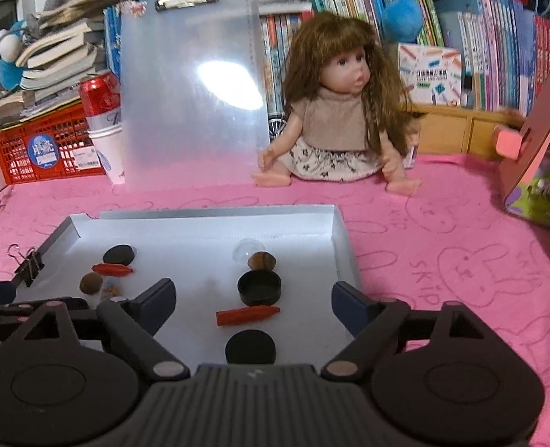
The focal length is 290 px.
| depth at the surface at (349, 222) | 319 mm. |
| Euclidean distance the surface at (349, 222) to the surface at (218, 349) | 196 mm. |
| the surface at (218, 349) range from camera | 192 mm. |
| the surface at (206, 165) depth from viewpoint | 413 mm. |
